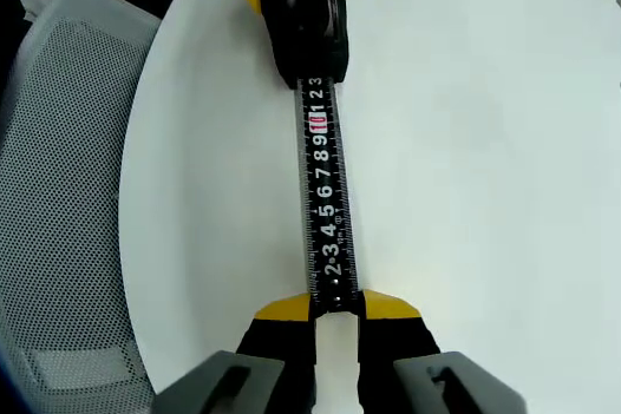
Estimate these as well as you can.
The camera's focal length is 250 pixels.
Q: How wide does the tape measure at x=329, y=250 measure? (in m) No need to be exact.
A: 0.02 m
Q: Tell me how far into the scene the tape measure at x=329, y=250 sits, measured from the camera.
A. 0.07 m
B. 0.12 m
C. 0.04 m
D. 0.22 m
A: B
